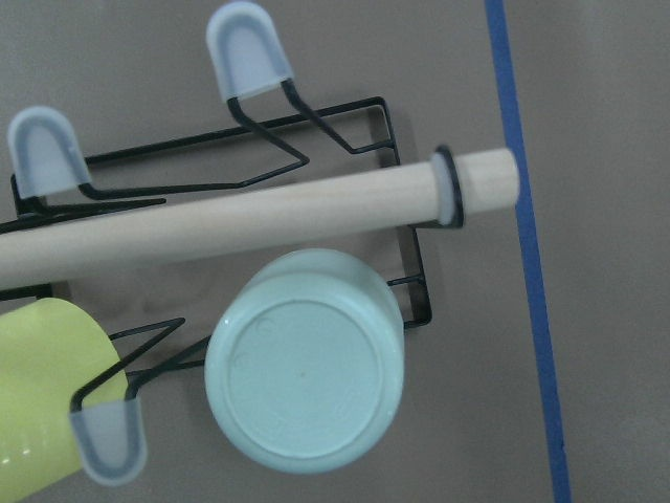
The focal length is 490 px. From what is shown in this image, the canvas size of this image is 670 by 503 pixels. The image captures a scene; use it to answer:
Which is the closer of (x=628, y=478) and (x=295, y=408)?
(x=295, y=408)

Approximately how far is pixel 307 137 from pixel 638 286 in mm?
211

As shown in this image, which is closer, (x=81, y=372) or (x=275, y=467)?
(x=275, y=467)

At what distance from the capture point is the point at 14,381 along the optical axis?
0.171 metres

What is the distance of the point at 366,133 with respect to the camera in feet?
0.940

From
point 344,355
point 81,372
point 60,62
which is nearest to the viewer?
point 344,355

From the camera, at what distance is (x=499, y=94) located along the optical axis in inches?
11.06

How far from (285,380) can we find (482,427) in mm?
199

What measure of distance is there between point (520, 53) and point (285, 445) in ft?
0.828

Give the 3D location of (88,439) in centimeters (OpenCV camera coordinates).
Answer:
(-7.1, 5.3, 13.9)

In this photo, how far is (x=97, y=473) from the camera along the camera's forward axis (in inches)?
5.46

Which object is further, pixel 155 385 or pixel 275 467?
pixel 155 385

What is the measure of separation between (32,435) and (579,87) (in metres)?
0.313

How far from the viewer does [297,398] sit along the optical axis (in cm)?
13.3

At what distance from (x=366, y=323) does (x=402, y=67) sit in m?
0.201

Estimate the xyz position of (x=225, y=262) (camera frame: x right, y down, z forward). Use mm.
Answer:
(-66, 5, 294)

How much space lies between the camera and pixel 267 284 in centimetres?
13.6

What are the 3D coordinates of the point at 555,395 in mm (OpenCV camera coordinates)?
(130, 84, 286)

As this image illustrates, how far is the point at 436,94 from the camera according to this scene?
28.3cm

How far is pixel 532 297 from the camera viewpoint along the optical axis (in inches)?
11.20

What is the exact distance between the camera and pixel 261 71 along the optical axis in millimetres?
128

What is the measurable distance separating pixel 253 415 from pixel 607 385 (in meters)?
0.238

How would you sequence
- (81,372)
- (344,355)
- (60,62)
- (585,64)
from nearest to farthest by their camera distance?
(344,355) → (81,372) → (585,64) → (60,62)
